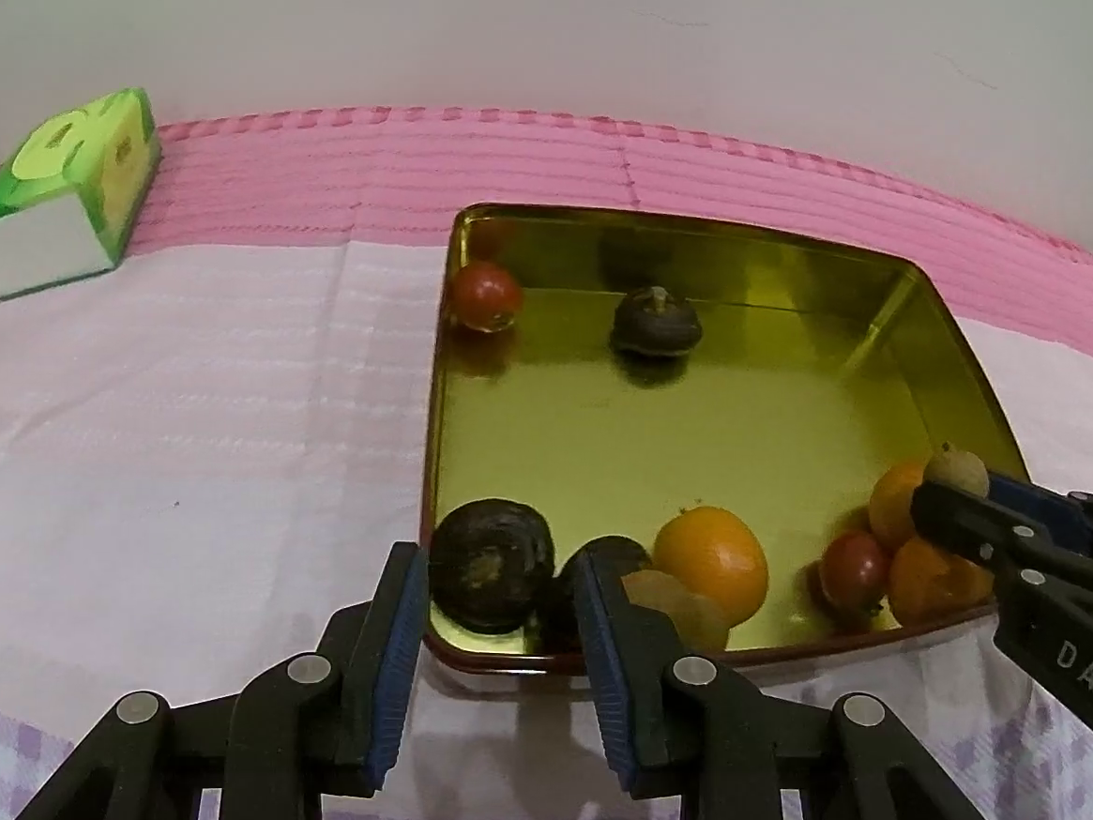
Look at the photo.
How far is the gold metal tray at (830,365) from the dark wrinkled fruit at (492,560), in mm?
Somewhere around 198 mm.

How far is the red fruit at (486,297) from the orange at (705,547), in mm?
Somewhere around 128 mm.

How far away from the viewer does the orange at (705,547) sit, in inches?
That's 6.3 in.

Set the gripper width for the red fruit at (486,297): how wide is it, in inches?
That'd be about 1.2 in.

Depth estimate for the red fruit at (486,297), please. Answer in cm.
The red fruit at (486,297) sits about 22.8 cm away.

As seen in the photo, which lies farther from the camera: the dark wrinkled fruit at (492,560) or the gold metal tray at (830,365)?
The more distant is the gold metal tray.

